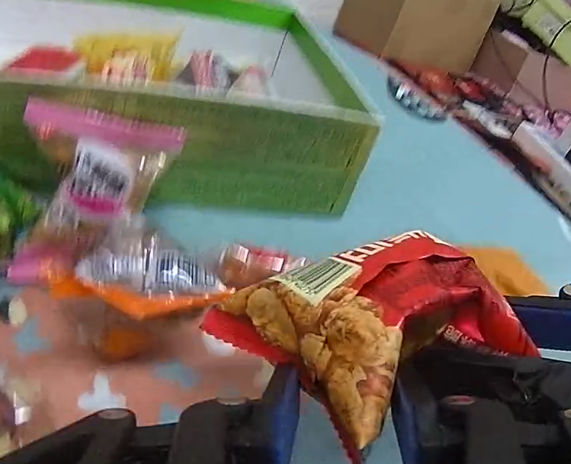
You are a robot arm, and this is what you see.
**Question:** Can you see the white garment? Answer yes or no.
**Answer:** no

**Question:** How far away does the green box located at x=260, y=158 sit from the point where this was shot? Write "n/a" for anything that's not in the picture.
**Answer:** 285 mm

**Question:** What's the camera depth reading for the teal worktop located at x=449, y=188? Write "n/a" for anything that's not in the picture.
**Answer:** 405 mm

